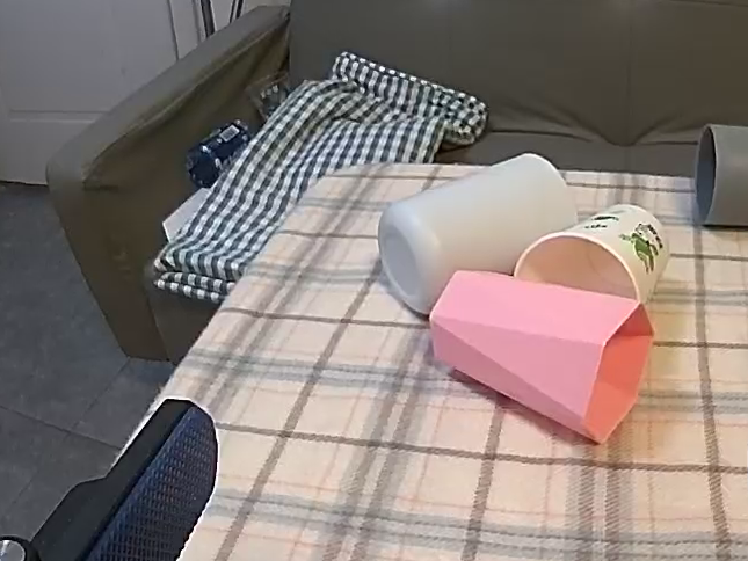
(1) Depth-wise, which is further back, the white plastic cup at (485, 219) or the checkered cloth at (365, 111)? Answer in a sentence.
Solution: Of the white plastic cup at (485, 219) and the checkered cloth at (365, 111), the one with the larger depth is the checkered cloth.
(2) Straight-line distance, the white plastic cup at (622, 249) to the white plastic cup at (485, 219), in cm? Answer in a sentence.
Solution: The segment joining the white plastic cup at (622, 249) and the white plastic cup at (485, 219) has a length of 8.2cm.
